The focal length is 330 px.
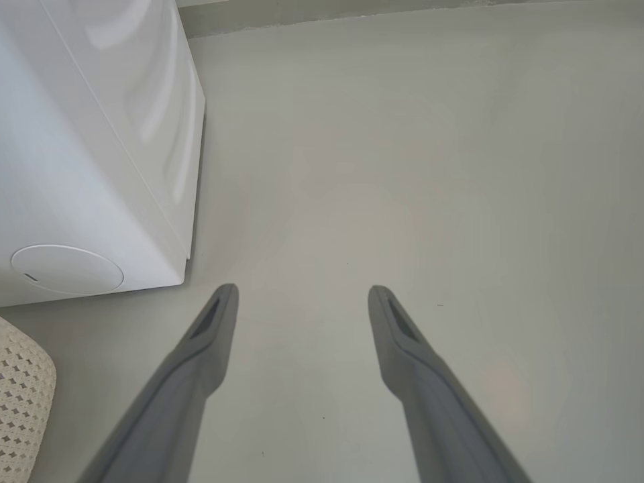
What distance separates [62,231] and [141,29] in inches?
9.88

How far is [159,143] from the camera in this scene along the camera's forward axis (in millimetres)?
386

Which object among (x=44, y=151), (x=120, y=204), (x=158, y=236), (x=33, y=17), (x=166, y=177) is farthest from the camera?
(x=166, y=177)

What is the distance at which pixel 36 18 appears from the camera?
0.629ft

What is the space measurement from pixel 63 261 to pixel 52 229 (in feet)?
0.17

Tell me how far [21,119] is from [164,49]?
1.035 feet

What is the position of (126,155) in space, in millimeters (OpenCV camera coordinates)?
(-179, -79, 294)

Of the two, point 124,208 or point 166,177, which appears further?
point 166,177

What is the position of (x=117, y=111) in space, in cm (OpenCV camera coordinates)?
(-18.1, -11.6, 28.7)

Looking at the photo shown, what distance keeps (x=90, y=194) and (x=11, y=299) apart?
227 millimetres

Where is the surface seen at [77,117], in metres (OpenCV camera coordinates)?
(-0.173, -0.088, 0.226)

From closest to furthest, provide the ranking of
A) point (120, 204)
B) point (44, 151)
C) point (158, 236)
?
point (44, 151)
point (120, 204)
point (158, 236)

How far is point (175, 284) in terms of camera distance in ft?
1.26

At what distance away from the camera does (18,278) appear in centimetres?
32.3

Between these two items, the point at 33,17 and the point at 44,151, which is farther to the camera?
the point at 44,151

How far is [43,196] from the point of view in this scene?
0.25 meters

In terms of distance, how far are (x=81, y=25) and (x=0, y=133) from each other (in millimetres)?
103

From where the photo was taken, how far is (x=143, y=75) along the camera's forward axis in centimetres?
36.6

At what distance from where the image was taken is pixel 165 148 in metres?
0.40

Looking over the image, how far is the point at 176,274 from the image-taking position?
372 millimetres

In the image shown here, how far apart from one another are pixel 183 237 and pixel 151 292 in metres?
0.08

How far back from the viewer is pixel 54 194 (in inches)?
9.91

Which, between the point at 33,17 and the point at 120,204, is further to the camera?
the point at 120,204
